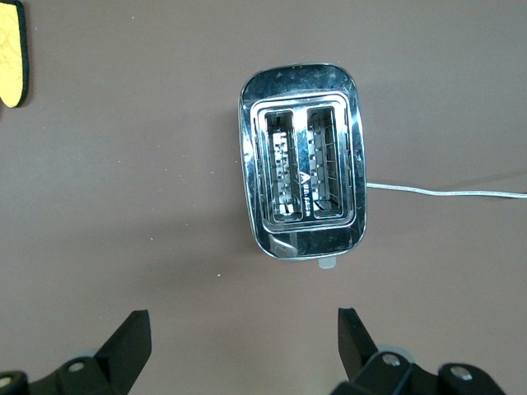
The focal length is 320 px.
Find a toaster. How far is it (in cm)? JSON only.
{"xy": [302, 160], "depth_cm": 40.2}
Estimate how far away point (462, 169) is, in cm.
57.1
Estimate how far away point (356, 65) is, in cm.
55.6
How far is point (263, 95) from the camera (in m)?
0.390
